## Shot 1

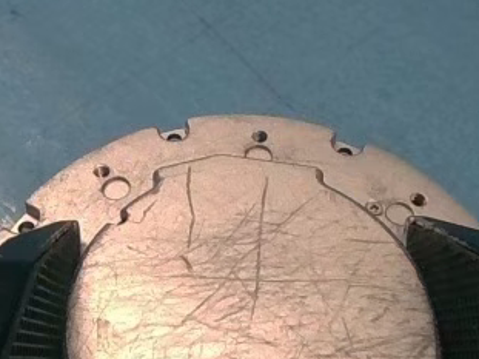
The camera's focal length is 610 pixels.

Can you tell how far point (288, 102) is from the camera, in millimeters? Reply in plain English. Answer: About 200 mm from the camera.
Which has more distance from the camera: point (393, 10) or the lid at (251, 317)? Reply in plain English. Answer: Point (393, 10) is farther.
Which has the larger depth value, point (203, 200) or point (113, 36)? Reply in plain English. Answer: The farther one is point (113, 36).
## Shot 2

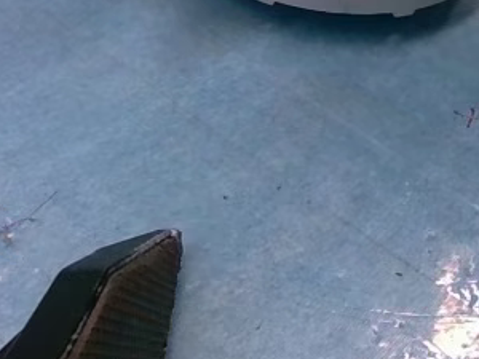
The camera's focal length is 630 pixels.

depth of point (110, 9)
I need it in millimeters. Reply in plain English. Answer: About 153 mm.
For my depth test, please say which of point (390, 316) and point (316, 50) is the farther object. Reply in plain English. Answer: Point (316, 50) sits farther back.
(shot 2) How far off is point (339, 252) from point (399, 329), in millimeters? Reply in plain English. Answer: It's about 18 mm.
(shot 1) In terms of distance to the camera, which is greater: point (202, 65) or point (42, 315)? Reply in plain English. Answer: That would be point (202, 65).
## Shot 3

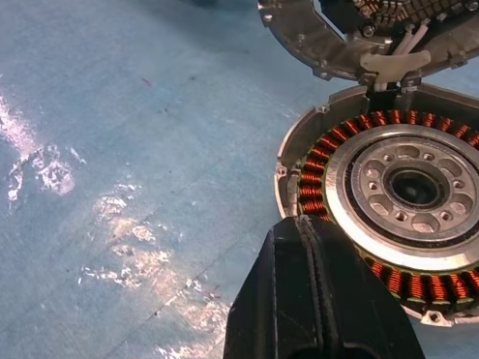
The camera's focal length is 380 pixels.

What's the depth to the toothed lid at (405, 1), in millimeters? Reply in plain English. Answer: Roughly 125 mm from the viewpoint.
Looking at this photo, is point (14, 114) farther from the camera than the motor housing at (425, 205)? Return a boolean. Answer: True
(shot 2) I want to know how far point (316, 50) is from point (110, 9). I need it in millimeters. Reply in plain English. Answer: approx 50 mm
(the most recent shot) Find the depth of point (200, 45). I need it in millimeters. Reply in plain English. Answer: The depth is 238 mm.
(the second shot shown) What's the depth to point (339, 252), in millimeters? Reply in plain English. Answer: 114 mm or so.
